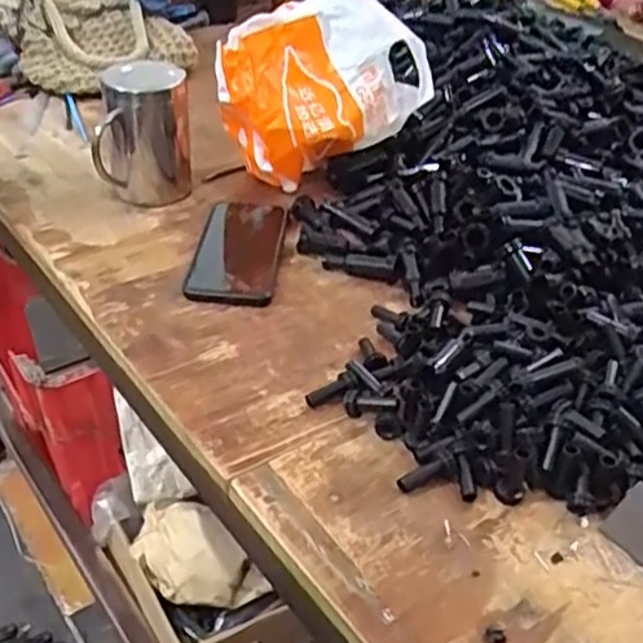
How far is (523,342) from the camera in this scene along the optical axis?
56.0 centimetres

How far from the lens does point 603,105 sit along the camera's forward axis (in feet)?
2.924

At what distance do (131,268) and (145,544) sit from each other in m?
0.480

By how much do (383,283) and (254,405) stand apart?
0.181 meters

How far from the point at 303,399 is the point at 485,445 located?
13.3cm

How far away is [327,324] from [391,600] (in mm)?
257

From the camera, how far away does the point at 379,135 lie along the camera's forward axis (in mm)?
782

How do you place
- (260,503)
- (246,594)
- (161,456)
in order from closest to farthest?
(260,503) → (161,456) → (246,594)

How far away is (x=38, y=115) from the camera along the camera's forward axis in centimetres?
93.2

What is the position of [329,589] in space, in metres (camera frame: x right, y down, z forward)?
(0.004, 0.150, 0.435)

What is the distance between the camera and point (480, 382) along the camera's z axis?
53.7 cm

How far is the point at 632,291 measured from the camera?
61.2 cm

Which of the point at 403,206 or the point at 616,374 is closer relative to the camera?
the point at 616,374

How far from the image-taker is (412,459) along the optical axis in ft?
1.690

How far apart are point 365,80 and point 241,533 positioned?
439mm

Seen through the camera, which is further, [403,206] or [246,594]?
[246,594]

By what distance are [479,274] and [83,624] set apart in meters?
0.898

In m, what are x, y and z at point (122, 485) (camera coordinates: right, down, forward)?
(-0.279, 0.230, 1.089)

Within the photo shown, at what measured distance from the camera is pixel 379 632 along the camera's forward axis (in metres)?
0.417

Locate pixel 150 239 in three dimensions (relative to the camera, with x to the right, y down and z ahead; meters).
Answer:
(-0.157, -0.075, 0.722)

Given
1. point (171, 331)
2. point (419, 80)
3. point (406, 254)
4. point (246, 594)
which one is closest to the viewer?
point (171, 331)

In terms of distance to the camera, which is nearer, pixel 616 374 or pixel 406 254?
pixel 616 374

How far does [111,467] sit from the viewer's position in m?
1.171
